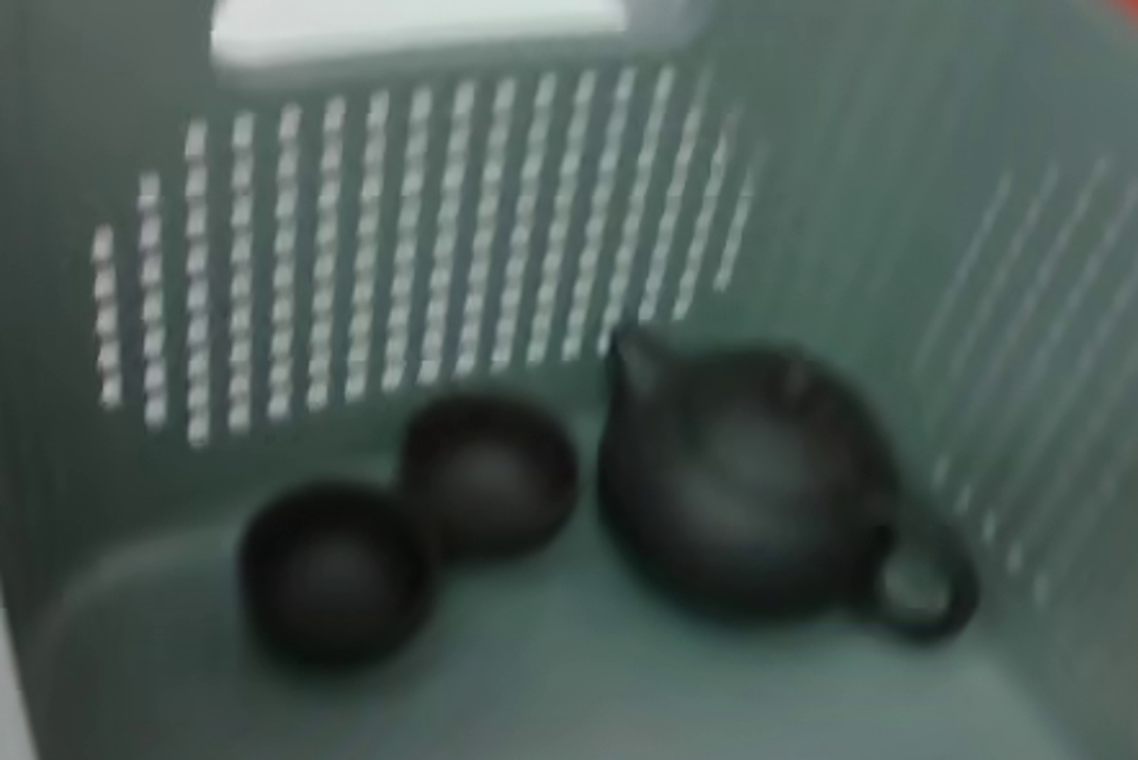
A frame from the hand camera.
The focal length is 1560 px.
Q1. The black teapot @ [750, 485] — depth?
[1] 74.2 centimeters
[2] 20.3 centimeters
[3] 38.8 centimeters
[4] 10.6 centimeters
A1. 3

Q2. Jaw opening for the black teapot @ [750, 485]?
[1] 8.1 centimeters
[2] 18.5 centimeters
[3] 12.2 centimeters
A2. 1

